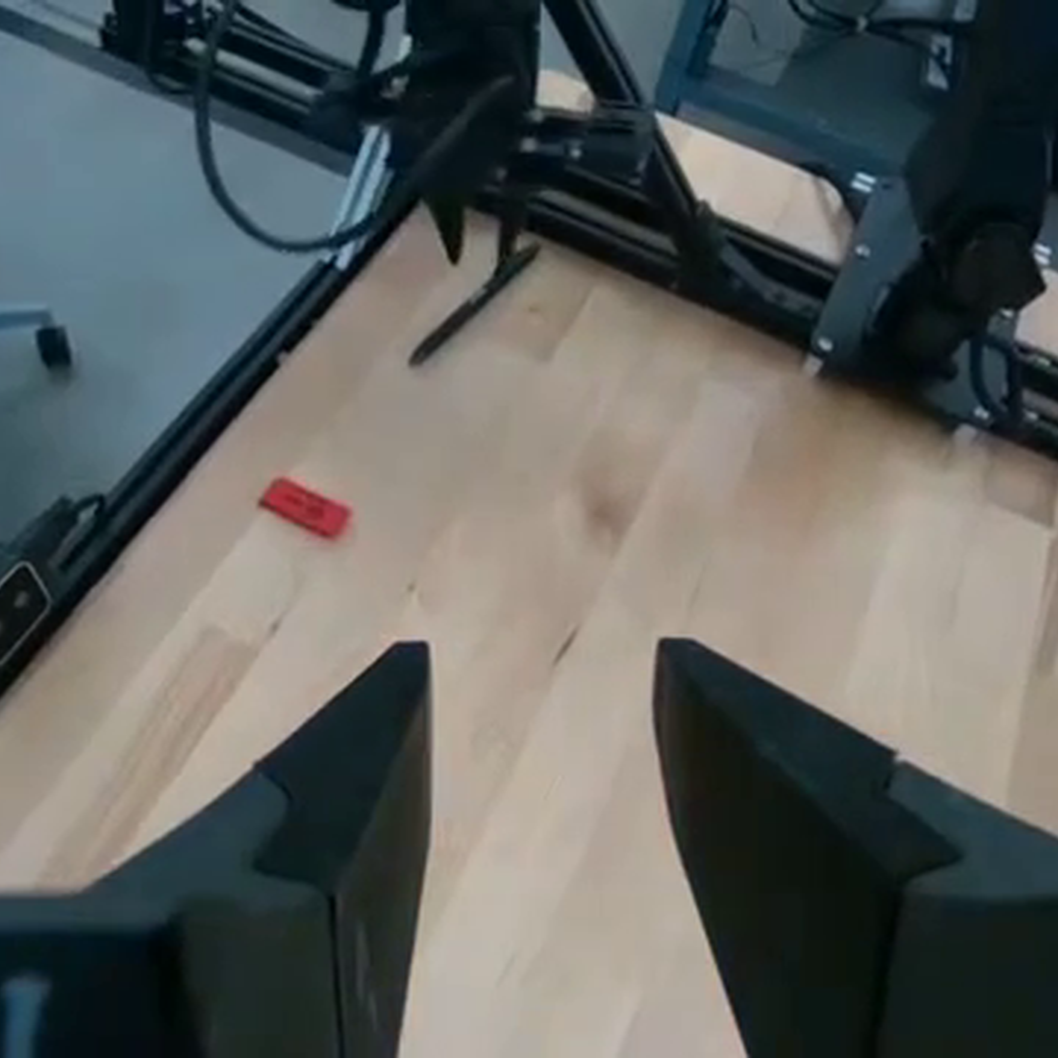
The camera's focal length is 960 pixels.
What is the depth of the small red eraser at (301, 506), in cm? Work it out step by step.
True size ≈ 5.1 cm
Edges: (266, 491), (346, 526)
Apparent size = √((346 − 266)² + (526 − 491)²) = 87 px
Distance = focal length × true size ÷ apparent size = 960 × 5.1 ÷ 87 = 56.3 cm
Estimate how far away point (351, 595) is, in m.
0.52
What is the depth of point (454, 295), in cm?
64.9
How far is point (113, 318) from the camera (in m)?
1.66
